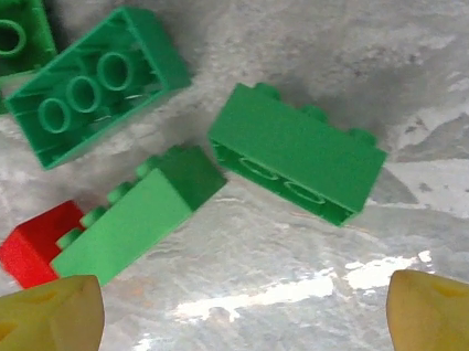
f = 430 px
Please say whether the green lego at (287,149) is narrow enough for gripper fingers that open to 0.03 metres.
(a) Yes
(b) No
b
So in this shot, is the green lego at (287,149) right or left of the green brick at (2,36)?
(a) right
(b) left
a
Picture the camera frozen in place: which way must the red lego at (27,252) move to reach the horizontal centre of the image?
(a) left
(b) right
b
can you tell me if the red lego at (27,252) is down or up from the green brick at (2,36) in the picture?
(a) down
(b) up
a
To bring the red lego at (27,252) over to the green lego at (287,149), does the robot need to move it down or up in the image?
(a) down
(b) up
b
